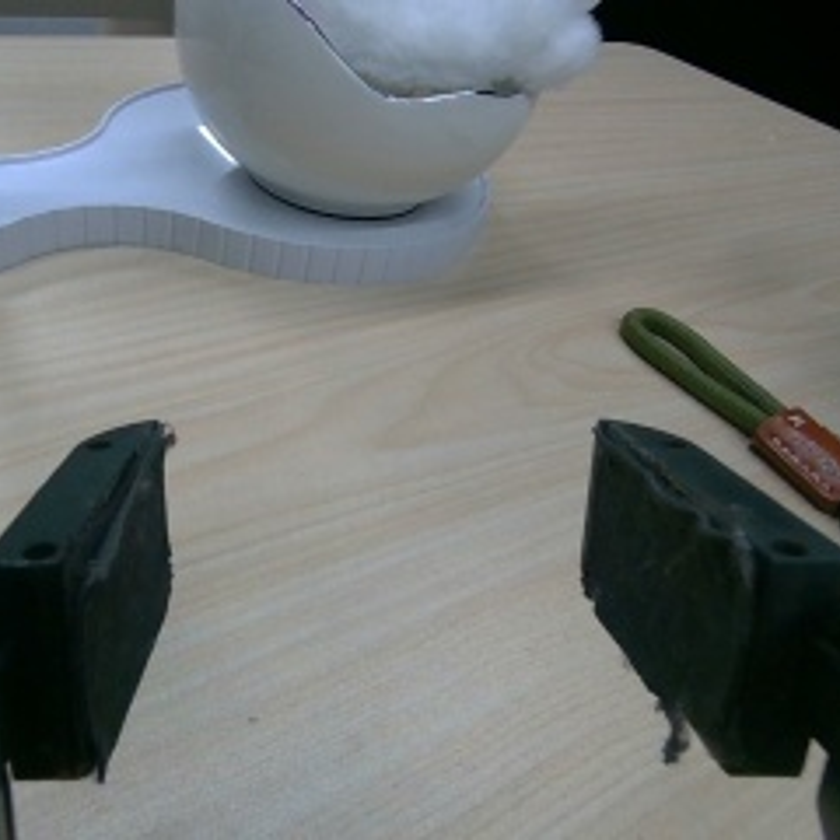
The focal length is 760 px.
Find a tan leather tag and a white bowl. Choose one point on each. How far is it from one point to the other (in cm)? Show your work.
Tan leather tag: at (820, 463), depth ≈ 22.5 cm
White bowl: at (362, 152), depth ≈ 24.5 cm
Gap across the image ≈ 16.9 cm
Depth gap = 24.5 − 22.5 = 2.0 cm
Straight-line distance = √(gap across the image² + depth gap²) = √(16.9² + 2.0²) = 17.0 cm
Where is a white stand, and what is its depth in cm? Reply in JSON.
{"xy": [145, 187], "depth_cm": 27.7}
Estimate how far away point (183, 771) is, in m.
0.139
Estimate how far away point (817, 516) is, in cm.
22.1
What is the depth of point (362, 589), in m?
0.177
